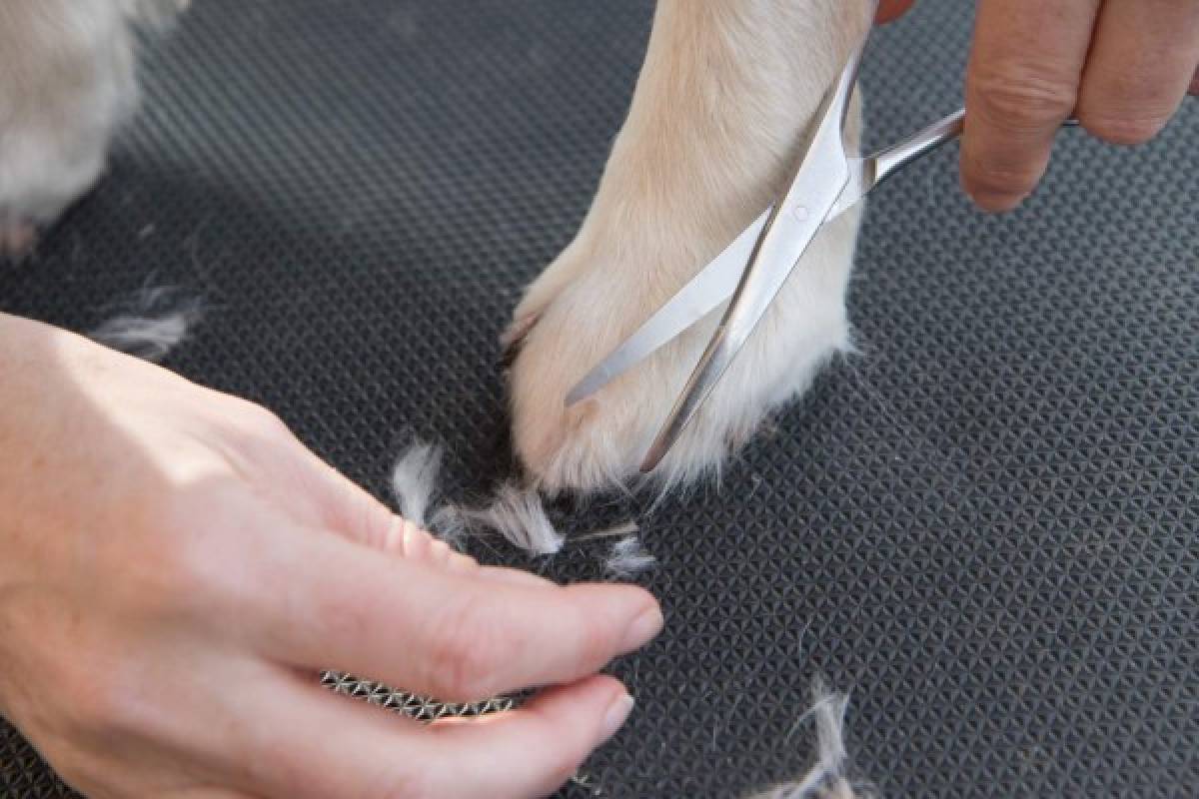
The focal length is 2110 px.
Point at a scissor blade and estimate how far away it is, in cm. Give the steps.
Location: (763, 276)
Edges: (646, 472), (838, 127)
Size in pixels = sqrt((838 - 646)^2 + (472 - 127)^2) = 395 px
Real size: about 6.5 cm
Depth = focal length * real size / size in pixels = 2110 * 6.5 / 395 = 34.7 cm
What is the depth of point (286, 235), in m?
0.422
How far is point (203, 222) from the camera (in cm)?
42.7
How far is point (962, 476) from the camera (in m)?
0.369
